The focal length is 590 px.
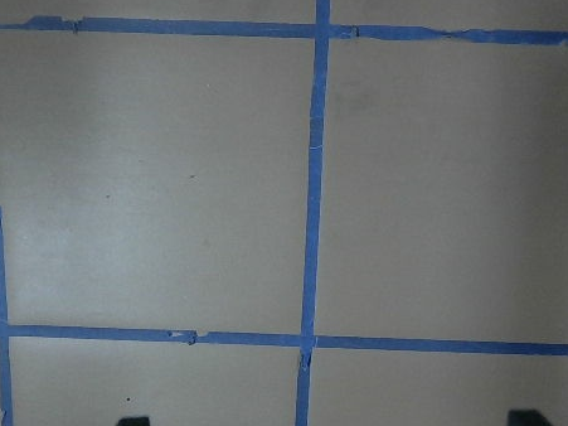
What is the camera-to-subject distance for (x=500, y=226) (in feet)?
1.488

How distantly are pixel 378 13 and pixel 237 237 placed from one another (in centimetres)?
19.7

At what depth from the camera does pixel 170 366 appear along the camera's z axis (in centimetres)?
47.8

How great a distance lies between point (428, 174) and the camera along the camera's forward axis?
44.7 centimetres

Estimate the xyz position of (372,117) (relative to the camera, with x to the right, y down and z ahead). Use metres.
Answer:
(0.066, -0.071, 0.439)

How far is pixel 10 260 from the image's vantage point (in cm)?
46.2

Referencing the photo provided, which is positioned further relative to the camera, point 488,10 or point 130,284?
point 130,284

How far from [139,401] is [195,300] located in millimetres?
100

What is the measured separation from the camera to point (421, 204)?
45.1 centimetres

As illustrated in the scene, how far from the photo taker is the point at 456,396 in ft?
1.575

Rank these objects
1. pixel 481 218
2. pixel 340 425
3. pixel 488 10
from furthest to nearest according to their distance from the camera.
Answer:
pixel 340 425 > pixel 481 218 > pixel 488 10

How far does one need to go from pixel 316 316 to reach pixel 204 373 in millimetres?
104

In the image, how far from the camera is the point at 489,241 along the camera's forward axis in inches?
17.94

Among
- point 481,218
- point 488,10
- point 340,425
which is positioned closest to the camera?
point 488,10

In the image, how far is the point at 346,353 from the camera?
474 mm

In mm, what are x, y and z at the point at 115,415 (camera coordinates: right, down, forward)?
(-140, 168, 486)

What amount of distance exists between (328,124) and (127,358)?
0.813 feet

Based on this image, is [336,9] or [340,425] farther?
[340,425]

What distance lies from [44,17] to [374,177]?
27.1cm

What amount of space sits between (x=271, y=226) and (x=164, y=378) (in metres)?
0.156

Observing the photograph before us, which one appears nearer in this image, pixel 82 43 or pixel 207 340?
pixel 82 43

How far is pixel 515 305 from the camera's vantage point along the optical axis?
46.5cm

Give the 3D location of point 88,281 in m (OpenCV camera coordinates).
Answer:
(-0.155, 0.055, 0.465)
